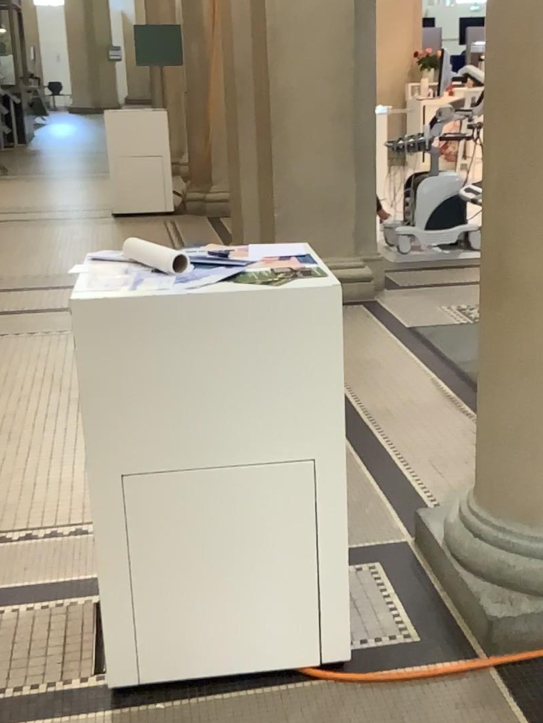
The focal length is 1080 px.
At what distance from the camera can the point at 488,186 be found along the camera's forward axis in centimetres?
268

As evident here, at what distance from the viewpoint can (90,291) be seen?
8.01 ft

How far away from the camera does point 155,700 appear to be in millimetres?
2605

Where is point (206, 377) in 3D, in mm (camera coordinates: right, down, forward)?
(-147, 38, 2456)

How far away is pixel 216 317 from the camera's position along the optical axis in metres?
2.42

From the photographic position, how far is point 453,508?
3018 mm

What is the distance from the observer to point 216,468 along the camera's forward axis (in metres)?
2.52

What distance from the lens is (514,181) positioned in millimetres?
2629

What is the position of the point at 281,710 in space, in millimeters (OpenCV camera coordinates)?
(24, 831, 2543)

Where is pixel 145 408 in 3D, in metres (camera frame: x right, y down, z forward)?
(-0.28, 0.11, 2.45)

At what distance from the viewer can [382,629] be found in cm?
286

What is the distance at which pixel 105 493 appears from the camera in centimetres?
249
